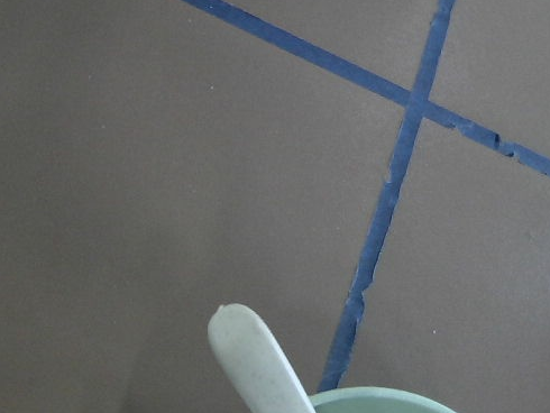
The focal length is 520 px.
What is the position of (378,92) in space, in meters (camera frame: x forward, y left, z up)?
(0.269, -0.053, 0.058)

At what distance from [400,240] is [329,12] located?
12.3 cm

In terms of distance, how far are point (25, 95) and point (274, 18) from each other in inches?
4.86

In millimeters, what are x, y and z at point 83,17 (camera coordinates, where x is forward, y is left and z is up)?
(240, 87, 86)

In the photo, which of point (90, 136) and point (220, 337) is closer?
point (220, 337)

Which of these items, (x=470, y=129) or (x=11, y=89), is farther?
(x=470, y=129)

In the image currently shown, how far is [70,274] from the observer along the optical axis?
0.212 m

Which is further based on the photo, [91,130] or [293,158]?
[293,158]

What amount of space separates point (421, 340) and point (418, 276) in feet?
0.098

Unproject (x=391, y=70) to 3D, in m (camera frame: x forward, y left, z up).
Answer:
(0.274, -0.060, 0.071)

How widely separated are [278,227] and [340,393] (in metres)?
0.081

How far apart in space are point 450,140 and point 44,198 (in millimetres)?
198

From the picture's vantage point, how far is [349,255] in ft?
0.801

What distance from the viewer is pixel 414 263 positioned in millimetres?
252

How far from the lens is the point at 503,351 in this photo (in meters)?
0.252

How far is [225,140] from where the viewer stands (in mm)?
243

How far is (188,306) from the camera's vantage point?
0.221 metres

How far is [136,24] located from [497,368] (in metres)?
0.237

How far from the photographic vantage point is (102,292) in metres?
0.214

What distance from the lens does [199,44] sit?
25.1 centimetres

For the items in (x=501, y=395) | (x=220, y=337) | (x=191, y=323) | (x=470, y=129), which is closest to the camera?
(x=220, y=337)

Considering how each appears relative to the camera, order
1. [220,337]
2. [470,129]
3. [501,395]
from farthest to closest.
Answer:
[470,129], [501,395], [220,337]

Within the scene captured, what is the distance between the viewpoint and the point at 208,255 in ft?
0.748
